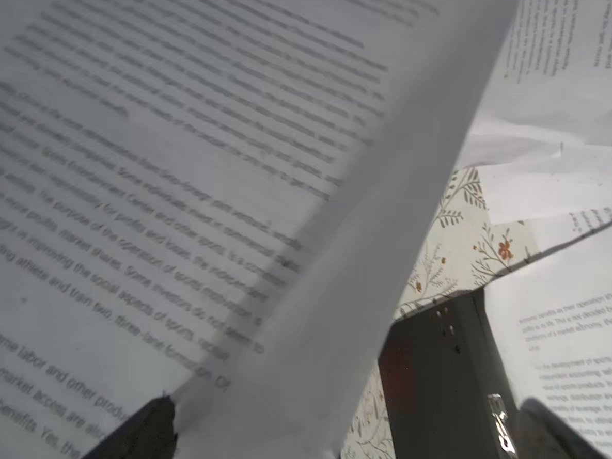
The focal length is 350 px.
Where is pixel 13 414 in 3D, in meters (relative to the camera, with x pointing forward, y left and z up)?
(0.104, 0.077, -0.046)

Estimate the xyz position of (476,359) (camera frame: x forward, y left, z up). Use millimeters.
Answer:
(267, -138, -98)

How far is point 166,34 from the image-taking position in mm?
137

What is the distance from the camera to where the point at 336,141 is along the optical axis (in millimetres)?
120

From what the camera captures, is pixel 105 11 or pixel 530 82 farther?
pixel 530 82

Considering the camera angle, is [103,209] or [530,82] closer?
[103,209]

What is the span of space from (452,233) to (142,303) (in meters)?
0.260

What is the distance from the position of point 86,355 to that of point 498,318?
243mm

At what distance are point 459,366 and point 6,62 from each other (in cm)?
33.1

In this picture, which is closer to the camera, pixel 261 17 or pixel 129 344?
pixel 129 344

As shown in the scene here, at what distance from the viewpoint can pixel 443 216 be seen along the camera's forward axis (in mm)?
309

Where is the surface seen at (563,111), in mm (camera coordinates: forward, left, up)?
(180, -147, 63)

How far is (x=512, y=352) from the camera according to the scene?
0.750ft

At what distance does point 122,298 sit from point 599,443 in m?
0.237

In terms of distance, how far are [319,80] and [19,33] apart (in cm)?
11.3

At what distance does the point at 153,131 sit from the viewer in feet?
0.410

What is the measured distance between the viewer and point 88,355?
106 millimetres

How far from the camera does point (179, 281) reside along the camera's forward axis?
110 millimetres

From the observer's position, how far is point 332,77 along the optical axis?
0.127 meters

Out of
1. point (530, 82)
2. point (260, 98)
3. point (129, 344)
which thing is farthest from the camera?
point (530, 82)

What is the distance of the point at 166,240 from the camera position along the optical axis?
0.114m

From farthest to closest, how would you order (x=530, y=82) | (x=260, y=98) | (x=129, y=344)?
1. (x=530, y=82)
2. (x=260, y=98)
3. (x=129, y=344)

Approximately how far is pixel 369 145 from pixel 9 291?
117 mm
